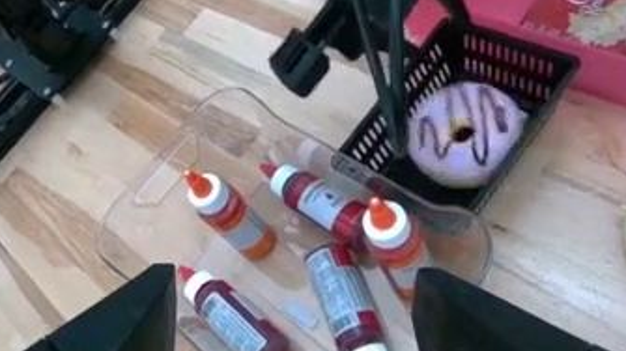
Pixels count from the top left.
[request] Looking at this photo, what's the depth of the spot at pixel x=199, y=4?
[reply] 70.7 cm
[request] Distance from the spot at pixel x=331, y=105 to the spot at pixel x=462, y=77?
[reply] 11.6 cm
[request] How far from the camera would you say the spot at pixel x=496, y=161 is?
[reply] 45.9 cm
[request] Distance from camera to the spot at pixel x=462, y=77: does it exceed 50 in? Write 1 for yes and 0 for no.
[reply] 0
